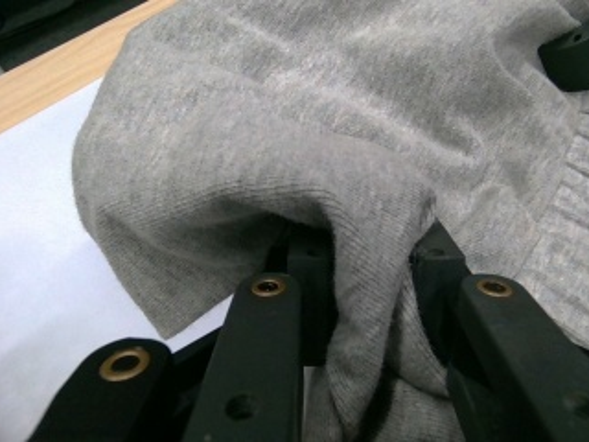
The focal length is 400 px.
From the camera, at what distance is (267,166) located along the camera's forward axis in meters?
0.080

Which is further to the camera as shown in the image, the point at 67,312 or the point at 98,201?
the point at 67,312

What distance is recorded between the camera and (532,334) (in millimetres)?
58

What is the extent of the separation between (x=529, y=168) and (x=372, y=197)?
8.8 centimetres

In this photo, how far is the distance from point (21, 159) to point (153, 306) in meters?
0.227

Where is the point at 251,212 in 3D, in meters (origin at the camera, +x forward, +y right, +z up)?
(0.089, -0.009, 0.002)

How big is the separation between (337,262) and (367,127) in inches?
1.79

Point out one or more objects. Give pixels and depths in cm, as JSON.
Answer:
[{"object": "garment", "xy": [308, 166], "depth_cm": 7.9}]

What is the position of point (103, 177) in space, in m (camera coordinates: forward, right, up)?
(0.095, -0.043, 0.010)

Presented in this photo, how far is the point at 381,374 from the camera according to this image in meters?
0.086

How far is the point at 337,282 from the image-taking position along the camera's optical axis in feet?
0.263

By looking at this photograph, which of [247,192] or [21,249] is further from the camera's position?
[21,249]

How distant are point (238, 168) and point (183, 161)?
0.014 metres

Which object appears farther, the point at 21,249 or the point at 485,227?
the point at 21,249

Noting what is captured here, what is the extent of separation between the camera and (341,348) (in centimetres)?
7.9

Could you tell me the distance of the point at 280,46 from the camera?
0.377 ft

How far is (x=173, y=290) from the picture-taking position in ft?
0.363

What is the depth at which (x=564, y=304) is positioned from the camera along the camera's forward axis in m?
0.111
